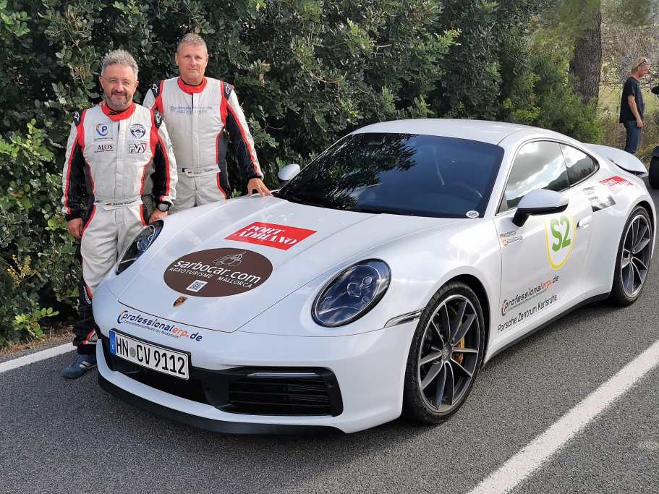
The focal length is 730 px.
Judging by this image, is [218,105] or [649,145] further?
[649,145]

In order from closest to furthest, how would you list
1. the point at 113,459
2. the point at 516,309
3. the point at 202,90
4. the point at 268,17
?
the point at 113,459 → the point at 516,309 → the point at 202,90 → the point at 268,17

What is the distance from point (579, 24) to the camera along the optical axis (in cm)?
1232

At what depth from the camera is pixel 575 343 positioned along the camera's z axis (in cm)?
464

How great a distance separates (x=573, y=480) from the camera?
3.09 m

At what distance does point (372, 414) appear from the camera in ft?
10.5

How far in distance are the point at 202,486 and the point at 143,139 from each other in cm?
215

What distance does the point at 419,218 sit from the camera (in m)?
3.97

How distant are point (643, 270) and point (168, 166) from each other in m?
3.54

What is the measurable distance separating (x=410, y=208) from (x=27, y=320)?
2757mm

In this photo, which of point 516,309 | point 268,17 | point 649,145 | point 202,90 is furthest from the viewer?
point 649,145

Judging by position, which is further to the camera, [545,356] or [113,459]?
[545,356]

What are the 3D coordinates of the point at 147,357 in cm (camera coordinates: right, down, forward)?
(-80, 49, 326)

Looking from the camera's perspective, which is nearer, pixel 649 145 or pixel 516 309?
pixel 516 309

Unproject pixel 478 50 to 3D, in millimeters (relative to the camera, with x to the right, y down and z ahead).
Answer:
(1944, -2567, 9570)

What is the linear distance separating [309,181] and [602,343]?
6.99ft

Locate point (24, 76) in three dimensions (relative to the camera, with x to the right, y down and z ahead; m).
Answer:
(-2.26, -1.27, 5.47)

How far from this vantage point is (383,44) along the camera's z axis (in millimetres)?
8230

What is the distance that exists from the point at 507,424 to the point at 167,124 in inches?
116

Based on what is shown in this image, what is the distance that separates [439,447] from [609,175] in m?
2.79

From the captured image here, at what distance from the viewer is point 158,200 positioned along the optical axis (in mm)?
4599

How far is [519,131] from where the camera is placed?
4.69m

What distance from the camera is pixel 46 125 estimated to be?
17.1 feet
